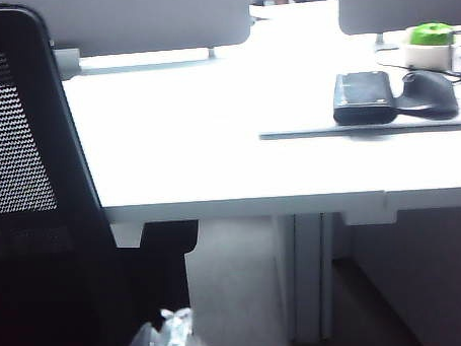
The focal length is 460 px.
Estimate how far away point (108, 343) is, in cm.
56.1
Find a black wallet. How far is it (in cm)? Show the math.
Position in the image: (364, 100)
Endpoints: (335, 99), (392, 96)
Size in pixels = √((392 − 335)² + (99 − 96)²) = 57 px
True size ≈ 7.7 cm
Distance = focal length × true size ÷ size in pixels = 460 × 7.7 ÷ 57 = 62.1 cm
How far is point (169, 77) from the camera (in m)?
1.005
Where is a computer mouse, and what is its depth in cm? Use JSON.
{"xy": [427, 96], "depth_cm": 65.0}
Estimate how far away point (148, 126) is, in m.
0.737
